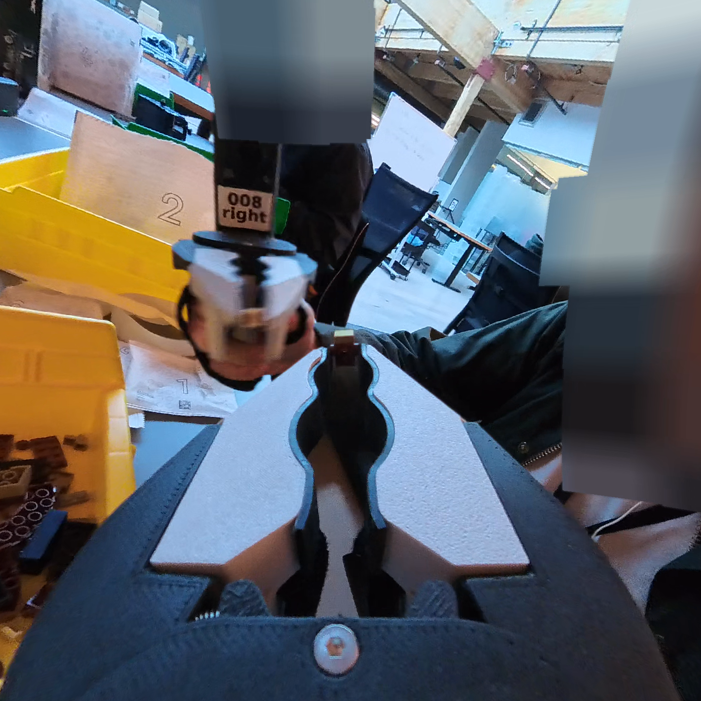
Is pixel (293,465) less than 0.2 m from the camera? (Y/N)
Y

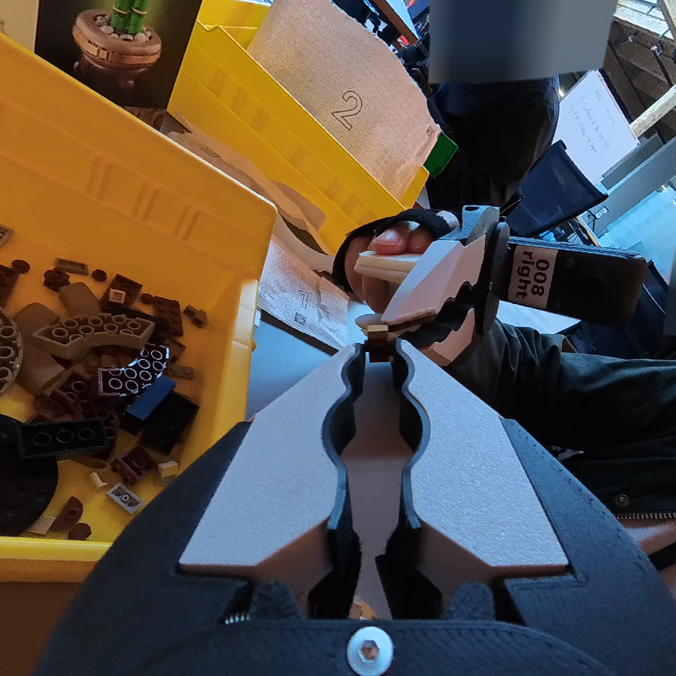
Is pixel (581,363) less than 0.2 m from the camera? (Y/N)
N

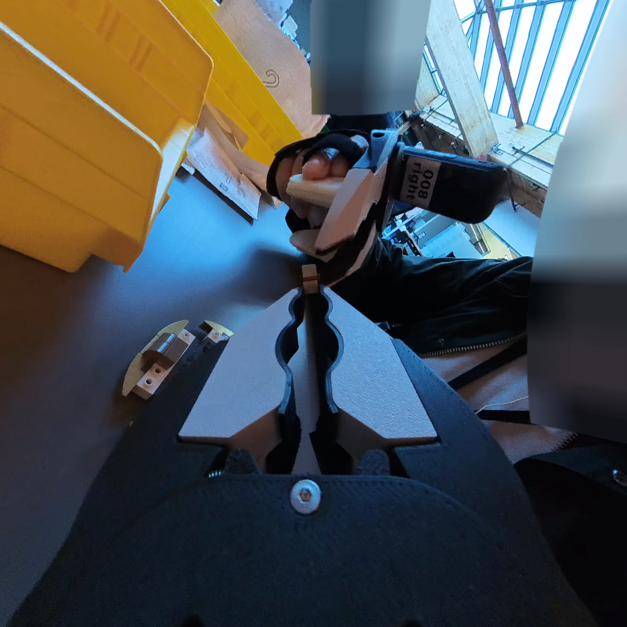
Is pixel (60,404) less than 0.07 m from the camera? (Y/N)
N

